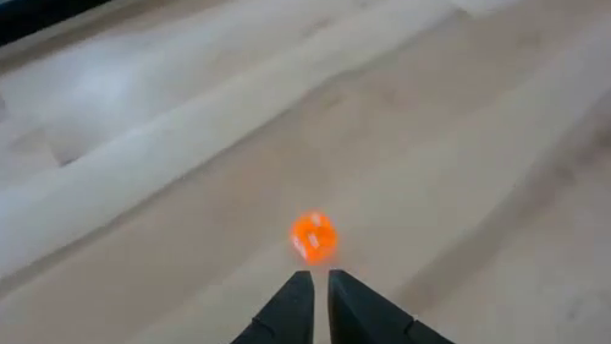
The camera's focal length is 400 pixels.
Q1. What advance is still needed to bring the fingertips level with the small orange die, in centimetres? Number only.
A1. 5.3

